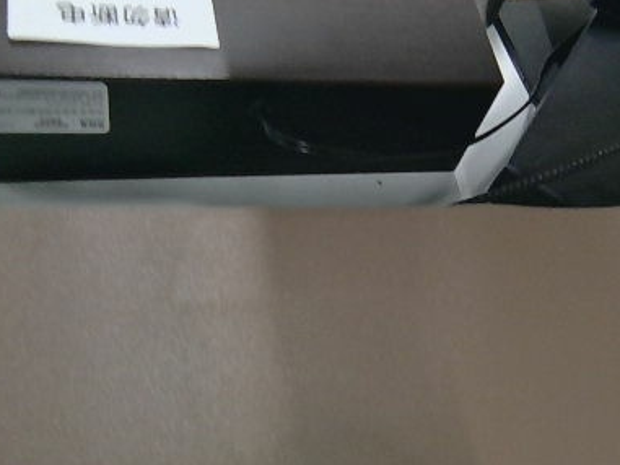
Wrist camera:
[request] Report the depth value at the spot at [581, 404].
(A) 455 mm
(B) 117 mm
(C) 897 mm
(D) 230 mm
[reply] (D)
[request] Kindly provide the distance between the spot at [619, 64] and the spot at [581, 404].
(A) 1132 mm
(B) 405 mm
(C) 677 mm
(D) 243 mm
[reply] (D)
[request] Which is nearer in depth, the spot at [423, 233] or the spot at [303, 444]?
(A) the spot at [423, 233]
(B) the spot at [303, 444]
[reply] (B)
